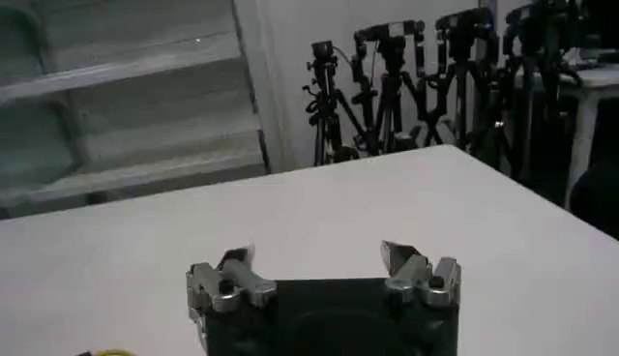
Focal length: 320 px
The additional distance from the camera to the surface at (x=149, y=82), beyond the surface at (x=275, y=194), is 2.6 feet.
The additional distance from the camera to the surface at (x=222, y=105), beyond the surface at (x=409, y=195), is 3.1 feet.
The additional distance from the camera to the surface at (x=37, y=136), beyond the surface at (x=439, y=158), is 2.4 feet.
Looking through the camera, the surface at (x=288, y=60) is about 5.1 feet away.
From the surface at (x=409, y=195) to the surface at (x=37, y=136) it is 5.4 feet.
